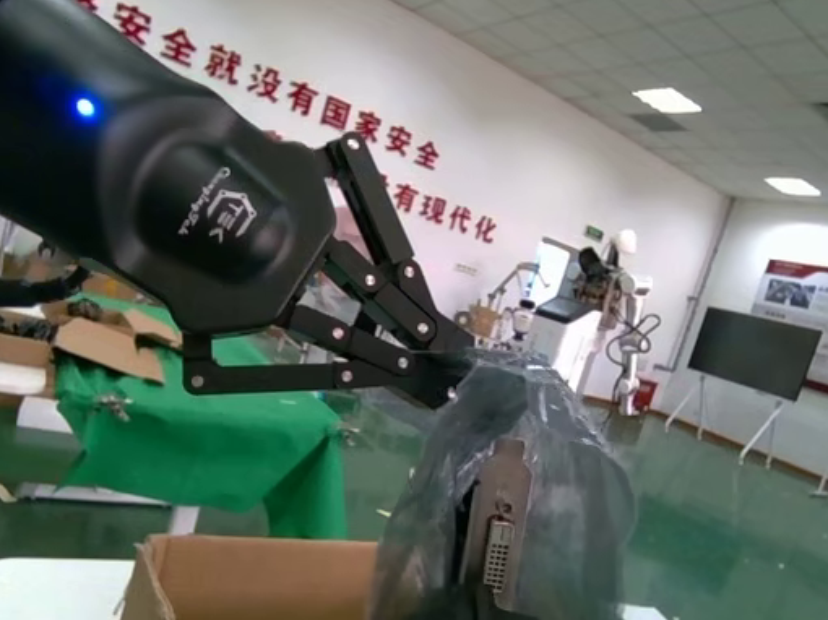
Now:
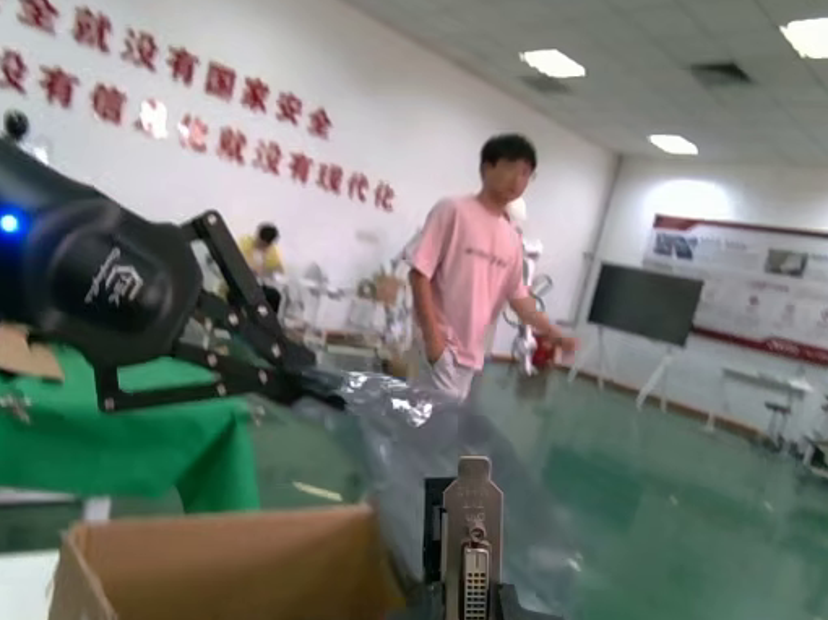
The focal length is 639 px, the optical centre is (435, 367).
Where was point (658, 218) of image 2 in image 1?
[772, 263]
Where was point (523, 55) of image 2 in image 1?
[636, 93]
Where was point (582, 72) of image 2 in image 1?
[697, 110]
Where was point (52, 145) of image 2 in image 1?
hidden
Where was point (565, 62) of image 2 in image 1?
[680, 100]
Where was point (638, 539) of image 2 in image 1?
[742, 607]
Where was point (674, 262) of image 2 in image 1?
[788, 310]
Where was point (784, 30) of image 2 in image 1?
out of view
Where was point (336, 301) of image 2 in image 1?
hidden
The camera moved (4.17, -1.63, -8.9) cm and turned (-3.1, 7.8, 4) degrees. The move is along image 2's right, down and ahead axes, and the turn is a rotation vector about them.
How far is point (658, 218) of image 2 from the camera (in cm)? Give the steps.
In image 1: (772, 263)
Lens distortion: small
With the camera's turn undone = (772, 263) rotated by (3.1, -7.8, -4) degrees = (662, 215)
Disparity in x = 662 − 658 = 4 px, too small to triangulate
Depth ≈ 805.7 cm
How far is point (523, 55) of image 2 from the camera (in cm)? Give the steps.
In image 1: (636, 93)
Lens distortion: small
With the camera's turn undone = (636, 93) rotated by (3.1, -7.8, -4) degrees = (527, 50)
Disparity in y = 50 − 55 = -5 px, too small to triangulate
Depth ≈ 665.5 cm
